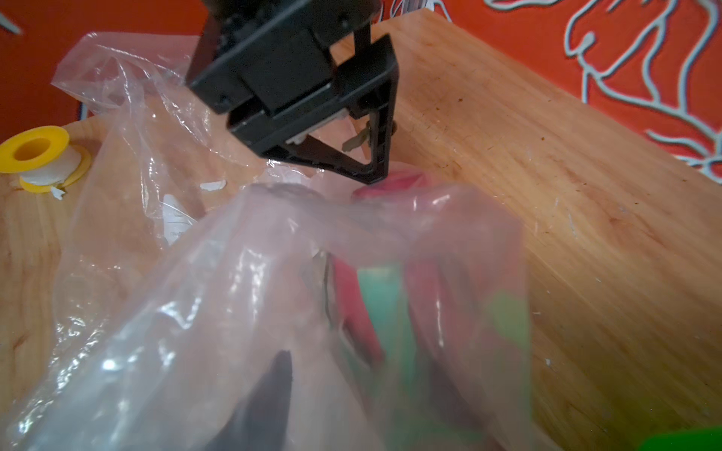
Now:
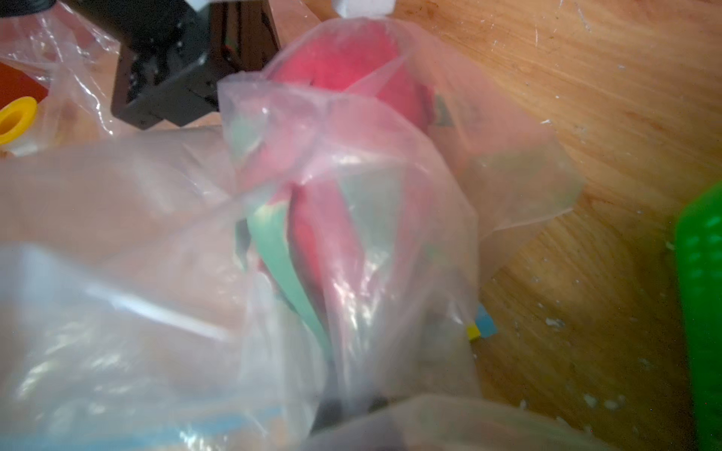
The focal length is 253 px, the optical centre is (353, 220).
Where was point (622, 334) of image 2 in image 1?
out of view
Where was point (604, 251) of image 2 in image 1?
out of view
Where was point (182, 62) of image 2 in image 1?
moved
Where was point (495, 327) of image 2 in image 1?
out of view
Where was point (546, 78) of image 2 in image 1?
[541, 270]
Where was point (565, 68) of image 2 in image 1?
[556, 266]
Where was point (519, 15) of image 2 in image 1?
[524, 202]
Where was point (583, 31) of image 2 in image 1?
[571, 236]
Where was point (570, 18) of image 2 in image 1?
[562, 220]
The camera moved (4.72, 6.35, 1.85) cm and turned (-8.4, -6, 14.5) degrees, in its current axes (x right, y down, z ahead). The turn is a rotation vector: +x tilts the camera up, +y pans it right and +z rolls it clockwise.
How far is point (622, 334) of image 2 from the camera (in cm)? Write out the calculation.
In image 1: out of view, so can't triangulate
Estimated depth ≈ 12.7 cm
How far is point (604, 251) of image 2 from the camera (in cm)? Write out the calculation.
In image 1: out of view, so can't triangulate
Estimated depth ≈ 14.1 cm
